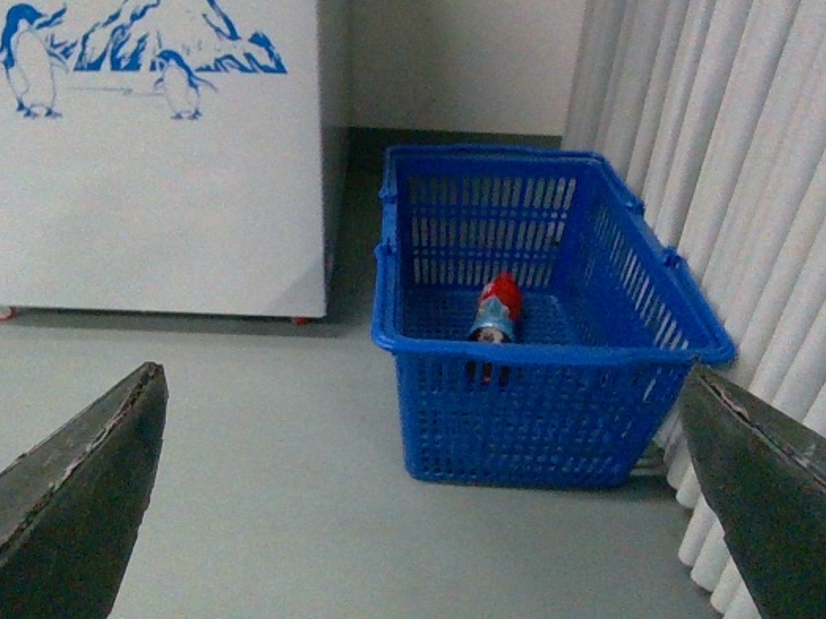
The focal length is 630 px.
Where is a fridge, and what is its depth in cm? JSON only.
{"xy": [100, 98], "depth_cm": 73.9}
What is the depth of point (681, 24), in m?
0.688
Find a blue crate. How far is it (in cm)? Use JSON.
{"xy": [556, 384], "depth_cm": 63.7}
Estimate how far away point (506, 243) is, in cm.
100.0
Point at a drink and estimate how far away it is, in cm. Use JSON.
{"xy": [496, 308], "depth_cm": 91.7}
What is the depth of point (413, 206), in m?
0.974
